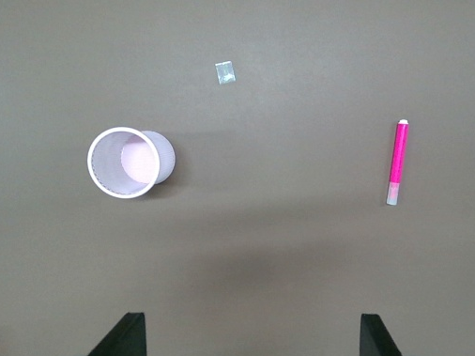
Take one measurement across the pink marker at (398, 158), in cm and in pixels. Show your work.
True size ≈ 13.1 cm
Edge pixels: (392, 204), (404, 119)
Size in pixels = √((404 − 392)² + (204 − 119)²) = 86 px
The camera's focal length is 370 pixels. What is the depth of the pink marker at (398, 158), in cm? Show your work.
Distance = focal length × true size ÷ size in pixels = 370 × 13.1 ÷ 86 = 56.4 cm
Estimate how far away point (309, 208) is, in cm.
57.2
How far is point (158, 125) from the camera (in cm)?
54.3
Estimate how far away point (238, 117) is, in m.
0.545
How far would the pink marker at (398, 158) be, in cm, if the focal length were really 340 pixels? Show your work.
Distance = focal length × true size ÷ size in pixels = 340 × 13.1 ÷ 86 = 51.8 cm
